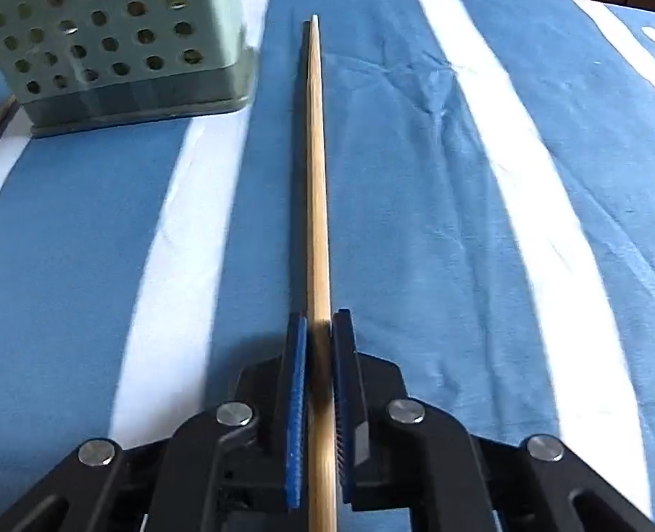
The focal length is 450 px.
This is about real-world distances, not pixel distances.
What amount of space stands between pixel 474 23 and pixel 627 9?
0.551 ft

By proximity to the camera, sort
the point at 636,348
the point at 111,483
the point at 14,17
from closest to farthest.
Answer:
the point at 111,483
the point at 636,348
the point at 14,17

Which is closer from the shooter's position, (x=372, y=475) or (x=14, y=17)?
(x=372, y=475)

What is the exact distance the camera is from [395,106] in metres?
0.194

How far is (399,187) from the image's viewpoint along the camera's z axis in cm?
16.6

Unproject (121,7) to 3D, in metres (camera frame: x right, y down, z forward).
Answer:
(-0.086, -0.105, 0.149)

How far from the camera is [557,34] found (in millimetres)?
232

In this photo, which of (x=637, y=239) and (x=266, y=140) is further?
(x=266, y=140)

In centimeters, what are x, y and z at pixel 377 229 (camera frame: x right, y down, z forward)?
(1.8, -1.3, 15.6)

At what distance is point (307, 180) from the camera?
0.163 metres

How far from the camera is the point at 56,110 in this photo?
7.59 inches

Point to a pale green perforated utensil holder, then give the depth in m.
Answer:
(97,11), 0.148 m

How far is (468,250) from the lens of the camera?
14.9 cm

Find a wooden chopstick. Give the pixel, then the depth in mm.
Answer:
(316, 178), 161 mm

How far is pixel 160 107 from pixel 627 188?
0.720 feet

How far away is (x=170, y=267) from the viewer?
15.2cm

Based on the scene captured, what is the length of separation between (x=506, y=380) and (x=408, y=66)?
0.536 ft

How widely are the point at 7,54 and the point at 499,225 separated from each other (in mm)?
236

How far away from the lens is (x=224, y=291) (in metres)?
0.146
